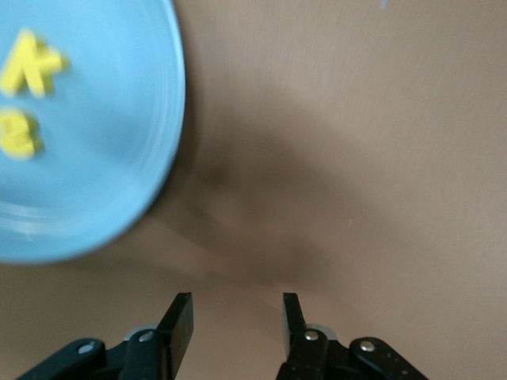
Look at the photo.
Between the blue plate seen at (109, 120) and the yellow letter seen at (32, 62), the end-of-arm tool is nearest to the blue plate.
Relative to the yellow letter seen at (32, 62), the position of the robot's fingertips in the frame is lower.
